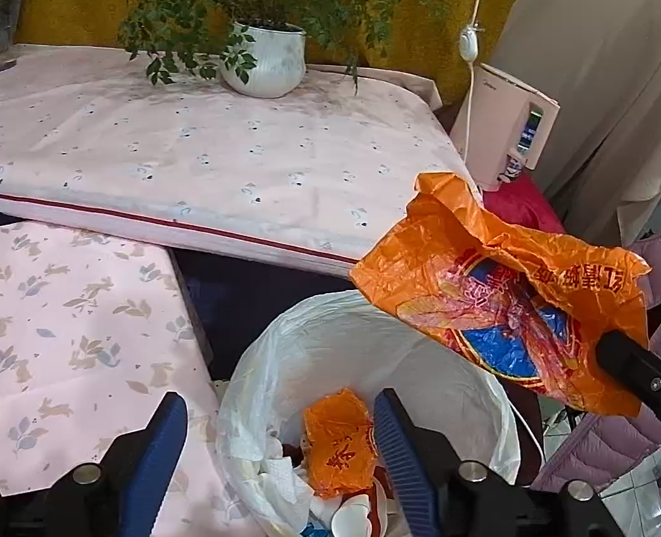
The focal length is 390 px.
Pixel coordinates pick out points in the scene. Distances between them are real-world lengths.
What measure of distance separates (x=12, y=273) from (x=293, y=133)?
436 millimetres

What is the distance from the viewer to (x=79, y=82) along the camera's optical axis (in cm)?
60.0

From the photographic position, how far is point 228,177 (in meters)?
0.435

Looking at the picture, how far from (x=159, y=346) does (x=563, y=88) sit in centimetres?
102.7

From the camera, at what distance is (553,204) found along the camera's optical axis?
3.521 feet

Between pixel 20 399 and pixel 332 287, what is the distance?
323mm

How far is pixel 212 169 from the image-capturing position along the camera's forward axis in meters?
0.444

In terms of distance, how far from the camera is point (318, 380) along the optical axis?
412mm

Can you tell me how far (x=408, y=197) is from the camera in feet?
1.708

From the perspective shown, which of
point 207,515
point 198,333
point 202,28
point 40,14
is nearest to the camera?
point 207,515

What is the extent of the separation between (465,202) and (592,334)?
0.284 feet

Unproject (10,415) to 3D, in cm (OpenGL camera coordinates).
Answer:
(-23.7, -10.9, -20.3)

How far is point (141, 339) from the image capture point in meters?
0.289

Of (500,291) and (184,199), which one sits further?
(184,199)

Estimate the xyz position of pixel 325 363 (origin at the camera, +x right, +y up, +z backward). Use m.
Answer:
(-0.005, -0.098, -0.397)

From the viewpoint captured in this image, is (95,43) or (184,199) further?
(95,43)

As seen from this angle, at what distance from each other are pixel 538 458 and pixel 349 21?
33.50 inches

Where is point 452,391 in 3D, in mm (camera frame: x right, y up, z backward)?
(127, -123, -372)

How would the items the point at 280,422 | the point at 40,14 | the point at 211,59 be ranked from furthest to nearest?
the point at 40,14, the point at 211,59, the point at 280,422

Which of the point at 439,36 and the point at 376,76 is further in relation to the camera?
the point at 376,76

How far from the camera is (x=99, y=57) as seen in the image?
0.747 meters

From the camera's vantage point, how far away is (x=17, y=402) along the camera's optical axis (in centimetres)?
21.3

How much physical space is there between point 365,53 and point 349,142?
378 millimetres
